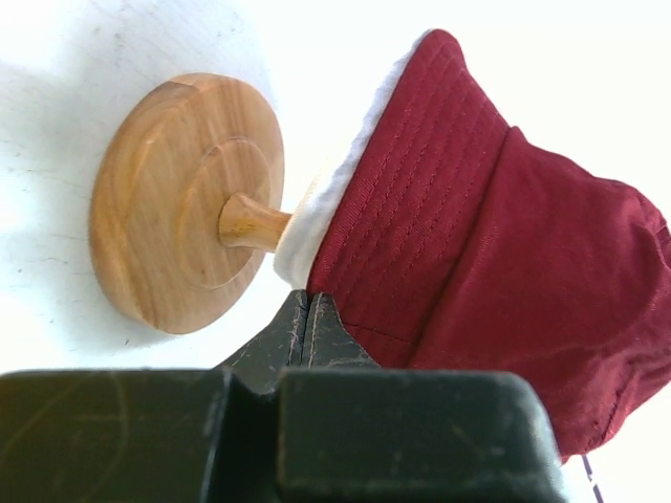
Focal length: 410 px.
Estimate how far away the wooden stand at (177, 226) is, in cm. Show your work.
Physical span ≈ 14.2 cm
Endpoints: (134, 319), (245, 84)
Span in the image = √((245 - 134)² + (319 - 84)²) = 260 px
Depth = focal length · physical span / span in the image = 410 · 14.2 / 260 = 22.4 cm
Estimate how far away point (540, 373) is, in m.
0.155
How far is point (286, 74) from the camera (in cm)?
30.7
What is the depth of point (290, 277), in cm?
15.1
